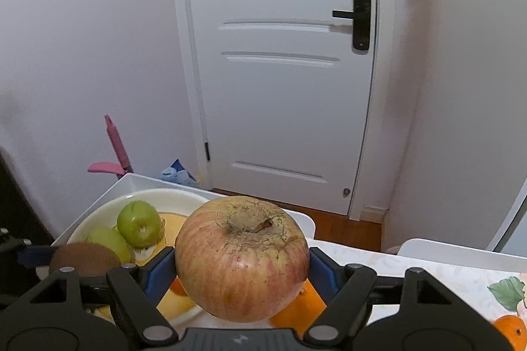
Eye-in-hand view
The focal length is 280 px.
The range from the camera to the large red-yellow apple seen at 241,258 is 11.0 cm.
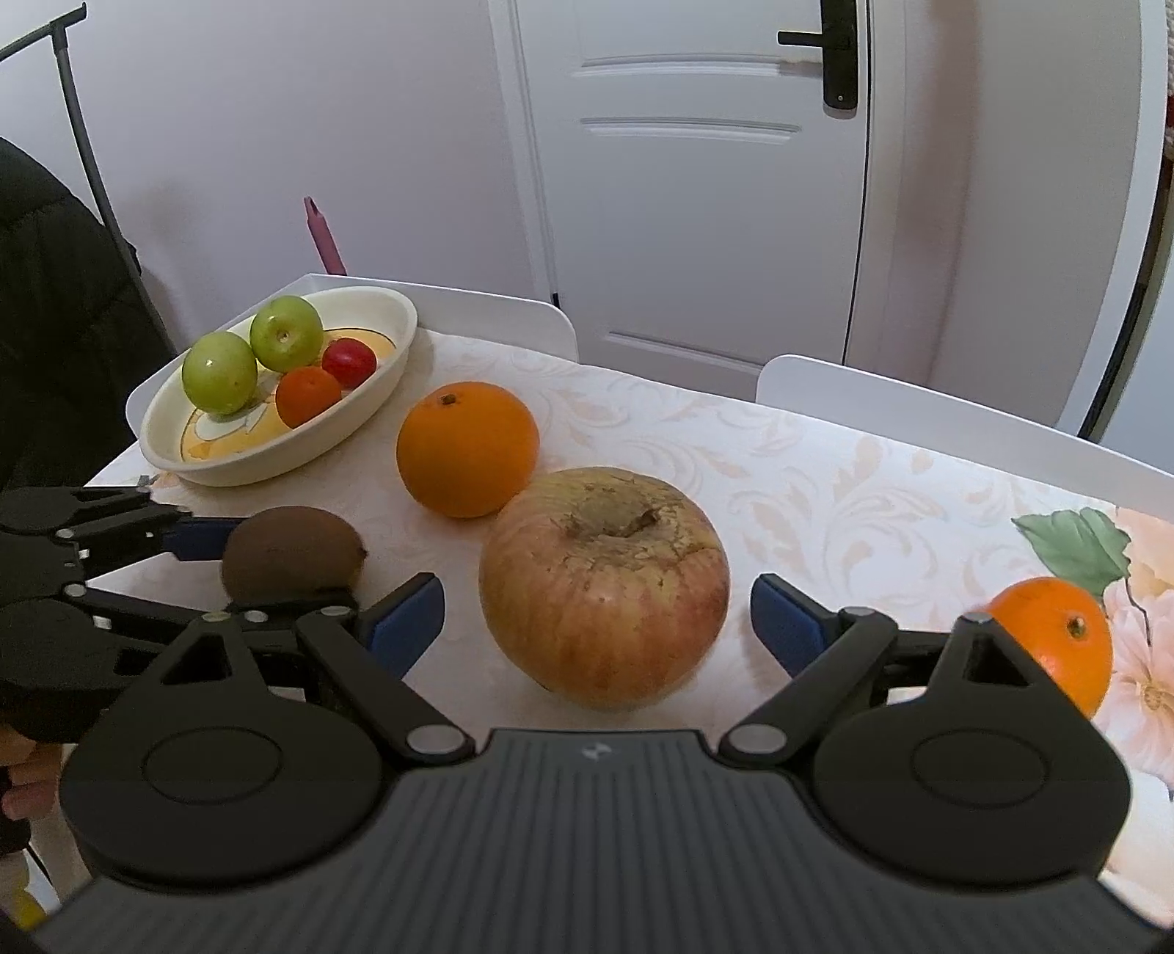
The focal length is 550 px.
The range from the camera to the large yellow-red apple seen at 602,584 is 11.2 cm.
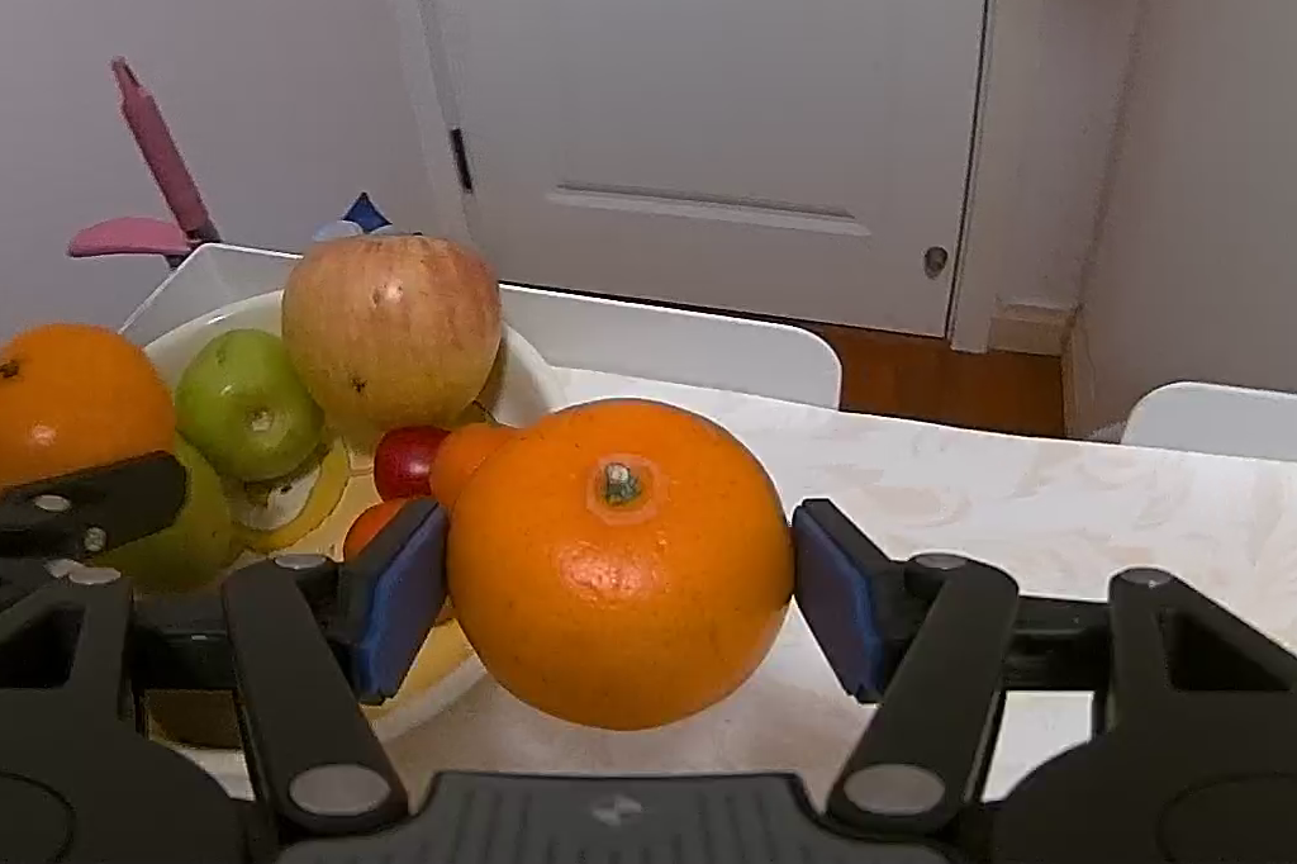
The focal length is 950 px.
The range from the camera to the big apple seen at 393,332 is 27.8 cm.
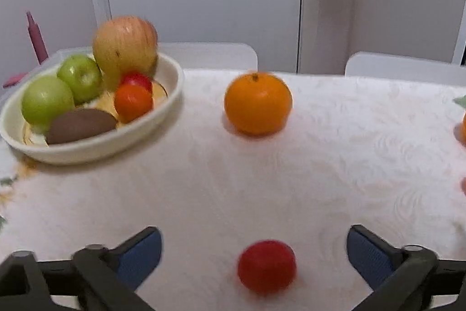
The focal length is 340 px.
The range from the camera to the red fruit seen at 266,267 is 17.5 cm.
